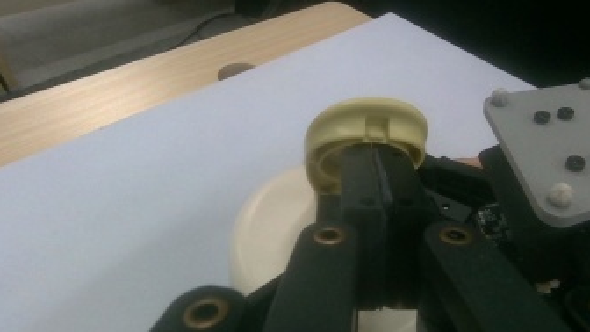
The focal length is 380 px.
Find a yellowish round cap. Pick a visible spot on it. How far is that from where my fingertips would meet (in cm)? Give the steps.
Where the fingertips would meet: at (366, 176), depth ≈ 11.4 cm
Yellowish round cap: at (366, 123), depth ≈ 11.0 cm
Forward = object depth - fingertip depth = 11.0 - 11.4 = -0.4 cm
Right of the fingertips ≈ 0.0 cm
Down from the fingertips ≈ -1.5 cm
Total distance = √(forward² + right² + down²) = √((-0.4)² + 0.0² + (-1.5)²) = 1.6 cm
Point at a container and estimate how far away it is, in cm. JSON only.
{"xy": [264, 230], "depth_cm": 12.6}
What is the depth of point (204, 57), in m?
0.425
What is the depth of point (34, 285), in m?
0.210
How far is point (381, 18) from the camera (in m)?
0.517
